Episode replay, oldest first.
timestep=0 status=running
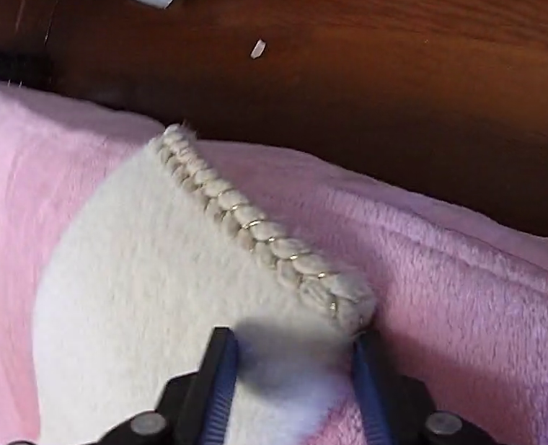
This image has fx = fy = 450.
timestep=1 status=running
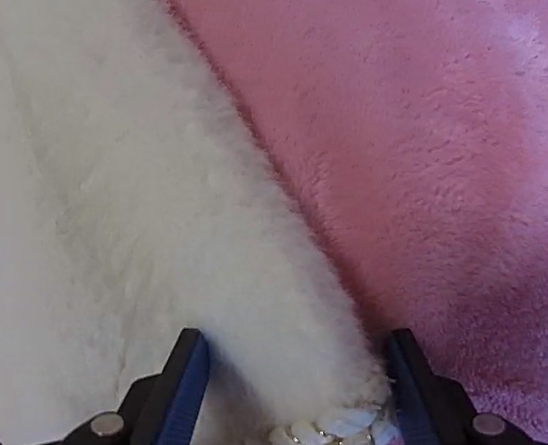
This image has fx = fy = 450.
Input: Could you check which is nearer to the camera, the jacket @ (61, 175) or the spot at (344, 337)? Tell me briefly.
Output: Closer: the spot at (344, 337)
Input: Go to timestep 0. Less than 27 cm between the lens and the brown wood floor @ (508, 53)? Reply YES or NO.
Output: NO
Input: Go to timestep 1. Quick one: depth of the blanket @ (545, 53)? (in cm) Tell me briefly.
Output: 9 cm.
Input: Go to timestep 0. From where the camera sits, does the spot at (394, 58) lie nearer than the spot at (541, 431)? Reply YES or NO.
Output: NO
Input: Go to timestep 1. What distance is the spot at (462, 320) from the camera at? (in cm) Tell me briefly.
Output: Maybe 10 cm.
